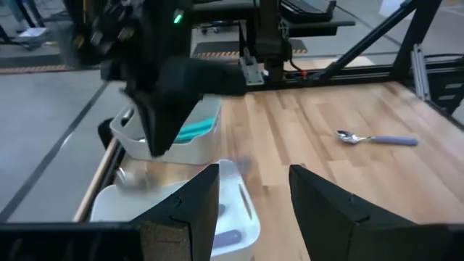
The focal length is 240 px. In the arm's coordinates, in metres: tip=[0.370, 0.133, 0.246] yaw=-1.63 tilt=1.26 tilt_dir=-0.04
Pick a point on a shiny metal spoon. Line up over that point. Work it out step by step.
Shiny metal spoon: at (346, 137)
Going straight down, the gripper lands: below the picture
Error right in the picture ≈ 0.205 m
Error up in the picture ≈ 0.301 m
Picture right, in the arm's axes = (cos(yaw), sin(yaw)) = (cos(-1.63), sin(-1.63)) = (-0.059, -0.998)
Picture up, in the arm's axes = (-sin(yaw), cos(yaw)) = (0.998, -0.059)
Move = error right · picture right + error up · picture up = 0.205 · (-0.059, -0.998) + 0.301 · (0.998, -0.059) = (0.288, -0.222) m
New position = tip + move = (0.370, 0.133) + (0.288, -0.222) = (0.658, -0.089) m
Length of the move = √(0.288² + (-0.222)²) = 0.364 m
Lined up before moving (within 0.02 m)? 0.364 ≥ 0.02, so no
